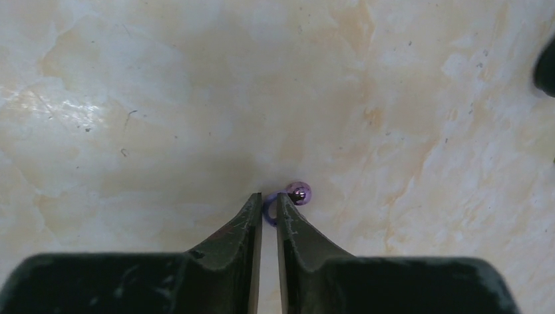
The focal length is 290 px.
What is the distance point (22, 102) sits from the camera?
0.103 m

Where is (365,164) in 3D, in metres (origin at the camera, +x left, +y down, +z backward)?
(-0.051, 0.004, -0.167)

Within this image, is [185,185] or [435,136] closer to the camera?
[185,185]

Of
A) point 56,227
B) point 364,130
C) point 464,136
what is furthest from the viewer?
point 464,136

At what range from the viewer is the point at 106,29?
10.3 cm

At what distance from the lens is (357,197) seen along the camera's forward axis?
0.577 ft

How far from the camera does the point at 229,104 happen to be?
0.128 metres

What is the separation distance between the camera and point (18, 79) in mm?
101

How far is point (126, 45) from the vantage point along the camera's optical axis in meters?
0.107

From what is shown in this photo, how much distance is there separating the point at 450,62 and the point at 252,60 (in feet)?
0.370

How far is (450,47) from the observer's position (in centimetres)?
15.4

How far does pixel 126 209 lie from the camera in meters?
0.132

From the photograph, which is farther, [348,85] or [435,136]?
[435,136]

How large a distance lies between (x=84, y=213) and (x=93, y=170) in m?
0.022

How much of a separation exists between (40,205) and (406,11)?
18.6 cm

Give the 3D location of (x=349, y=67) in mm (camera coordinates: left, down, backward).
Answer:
(-35, -43, -140)

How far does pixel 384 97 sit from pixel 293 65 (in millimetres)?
56

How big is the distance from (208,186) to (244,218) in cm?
4.1

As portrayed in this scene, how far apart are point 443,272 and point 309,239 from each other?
0.057m

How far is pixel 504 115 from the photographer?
19.0 cm

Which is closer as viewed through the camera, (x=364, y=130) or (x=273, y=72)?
(x=273, y=72)

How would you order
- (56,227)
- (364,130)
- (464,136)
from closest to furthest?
1. (56,227)
2. (364,130)
3. (464,136)

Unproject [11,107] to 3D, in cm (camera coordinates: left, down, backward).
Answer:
(9.6, -1.8, -10.3)
